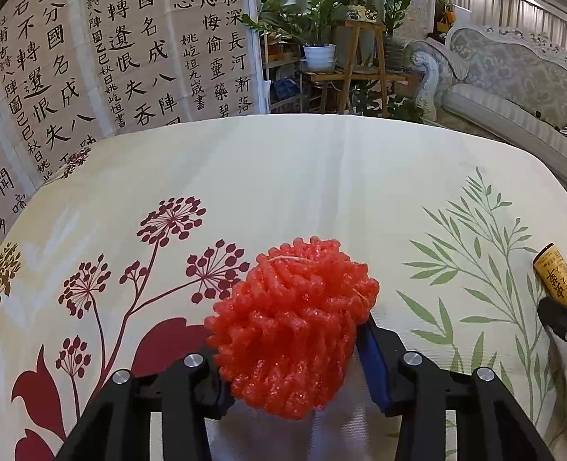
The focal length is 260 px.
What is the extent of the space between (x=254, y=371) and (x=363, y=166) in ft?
0.62

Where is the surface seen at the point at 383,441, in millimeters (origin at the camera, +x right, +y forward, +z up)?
(40, 73, -88)

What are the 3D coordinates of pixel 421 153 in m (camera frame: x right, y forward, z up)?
(0.137, 0.223, 0.080)

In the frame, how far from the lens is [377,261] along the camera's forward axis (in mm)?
139

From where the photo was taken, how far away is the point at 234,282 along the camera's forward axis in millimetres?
138

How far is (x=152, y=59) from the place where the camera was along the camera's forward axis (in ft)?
2.00

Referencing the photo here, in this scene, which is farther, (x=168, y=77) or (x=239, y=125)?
(x=168, y=77)

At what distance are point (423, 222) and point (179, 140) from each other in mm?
275

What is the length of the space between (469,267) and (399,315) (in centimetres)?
6.3

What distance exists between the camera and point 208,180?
21.1 cm

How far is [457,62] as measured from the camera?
46.77 inches

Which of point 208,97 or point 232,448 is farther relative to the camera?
point 208,97

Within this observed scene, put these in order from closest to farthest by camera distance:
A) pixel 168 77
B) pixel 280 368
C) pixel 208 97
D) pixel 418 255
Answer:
pixel 280 368 → pixel 418 255 → pixel 168 77 → pixel 208 97

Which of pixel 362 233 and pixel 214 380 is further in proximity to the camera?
pixel 362 233

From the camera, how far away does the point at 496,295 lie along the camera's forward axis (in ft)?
0.37

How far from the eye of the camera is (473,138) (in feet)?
0.83

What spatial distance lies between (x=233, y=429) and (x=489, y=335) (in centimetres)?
13.8

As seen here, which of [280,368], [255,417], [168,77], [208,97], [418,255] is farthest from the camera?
[208,97]

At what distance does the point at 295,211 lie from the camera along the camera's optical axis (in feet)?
0.57

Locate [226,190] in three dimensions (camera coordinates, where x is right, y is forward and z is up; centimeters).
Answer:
(-4.5, 19.7, 3.1)

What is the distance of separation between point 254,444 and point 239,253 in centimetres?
10.6

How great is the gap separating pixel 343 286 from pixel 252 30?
106.5 centimetres

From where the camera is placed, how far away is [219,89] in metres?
0.85
